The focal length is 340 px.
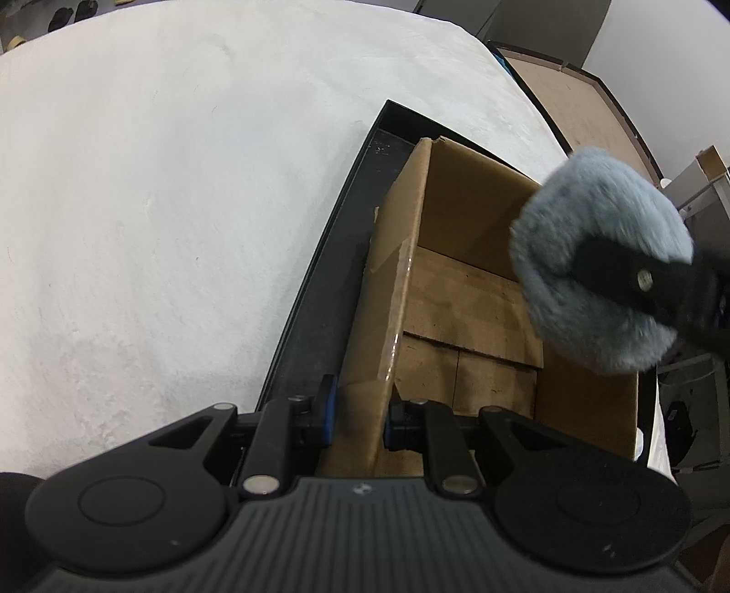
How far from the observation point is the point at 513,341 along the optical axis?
0.22 m

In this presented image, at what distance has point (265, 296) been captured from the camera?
0.21 metres

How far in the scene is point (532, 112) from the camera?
41.3 centimetres

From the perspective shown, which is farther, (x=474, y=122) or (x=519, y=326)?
(x=474, y=122)

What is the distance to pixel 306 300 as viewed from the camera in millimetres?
208

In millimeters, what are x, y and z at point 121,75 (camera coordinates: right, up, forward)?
(-247, 235, 225)

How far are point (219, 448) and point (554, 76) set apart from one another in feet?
2.73

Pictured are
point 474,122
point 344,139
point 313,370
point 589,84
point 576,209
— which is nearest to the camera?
point 576,209

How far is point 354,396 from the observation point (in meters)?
0.13

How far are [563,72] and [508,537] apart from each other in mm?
880

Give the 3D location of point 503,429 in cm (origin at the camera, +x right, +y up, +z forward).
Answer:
(3.9, -3.4, 8.1)

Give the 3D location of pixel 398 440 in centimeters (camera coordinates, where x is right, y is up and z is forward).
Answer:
(1.2, -4.2, 9.7)

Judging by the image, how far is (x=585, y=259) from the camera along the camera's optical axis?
10.4cm

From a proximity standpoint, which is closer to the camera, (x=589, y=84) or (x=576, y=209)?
(x=576, y=209)

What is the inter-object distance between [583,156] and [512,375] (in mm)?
157

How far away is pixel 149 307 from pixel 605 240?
231 millimetres

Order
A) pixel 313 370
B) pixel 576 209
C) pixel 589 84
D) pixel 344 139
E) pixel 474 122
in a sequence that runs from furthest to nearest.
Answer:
pixel 589 84 → pixel 474 122 → pixel 344 139 → pixel 313 370 → pixel 576 209

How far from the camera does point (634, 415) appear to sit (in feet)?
0.42

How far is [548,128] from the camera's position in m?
0.41

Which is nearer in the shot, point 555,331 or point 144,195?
point 555,331

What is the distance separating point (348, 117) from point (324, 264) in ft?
0.55

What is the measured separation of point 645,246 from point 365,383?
4.49 inches

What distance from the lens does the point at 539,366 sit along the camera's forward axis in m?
0.22
